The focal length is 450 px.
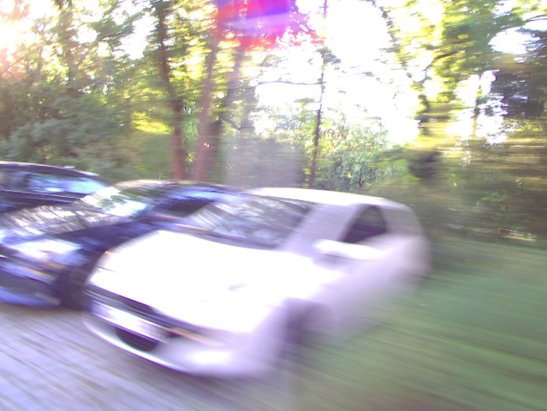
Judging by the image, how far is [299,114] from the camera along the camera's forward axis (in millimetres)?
20909

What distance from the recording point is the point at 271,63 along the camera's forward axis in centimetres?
215

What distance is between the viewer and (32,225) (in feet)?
16.1

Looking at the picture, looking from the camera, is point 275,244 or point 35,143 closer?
point 275,244

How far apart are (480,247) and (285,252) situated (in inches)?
167

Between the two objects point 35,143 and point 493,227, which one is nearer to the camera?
point 493,227

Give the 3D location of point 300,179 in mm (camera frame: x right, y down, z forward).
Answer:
(592, -539, 9569)

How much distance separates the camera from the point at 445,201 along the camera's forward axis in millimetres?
7502

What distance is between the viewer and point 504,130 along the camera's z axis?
18.3 ft

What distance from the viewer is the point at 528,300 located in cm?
290

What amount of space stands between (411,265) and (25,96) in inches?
848

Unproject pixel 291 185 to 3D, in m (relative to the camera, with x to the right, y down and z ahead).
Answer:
(0.40, -0.42, 9.57)

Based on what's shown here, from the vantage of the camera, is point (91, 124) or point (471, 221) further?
point (91, 124)

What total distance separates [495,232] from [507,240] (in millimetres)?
331

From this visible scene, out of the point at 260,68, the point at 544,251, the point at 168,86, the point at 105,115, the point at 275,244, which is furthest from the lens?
the point at 105,115

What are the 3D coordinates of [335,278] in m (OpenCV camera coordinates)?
(0.55, 0.62, 3.89)

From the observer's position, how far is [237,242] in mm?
3751

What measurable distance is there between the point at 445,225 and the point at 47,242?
595 centimetres

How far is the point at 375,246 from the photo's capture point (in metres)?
4.61

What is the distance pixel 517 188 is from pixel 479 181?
83cm

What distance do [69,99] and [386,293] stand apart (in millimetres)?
18325

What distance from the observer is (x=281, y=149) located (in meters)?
9.20

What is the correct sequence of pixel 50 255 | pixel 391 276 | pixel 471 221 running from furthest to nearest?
pixel 471 221 > pixel 391 276 > pixel 50 255
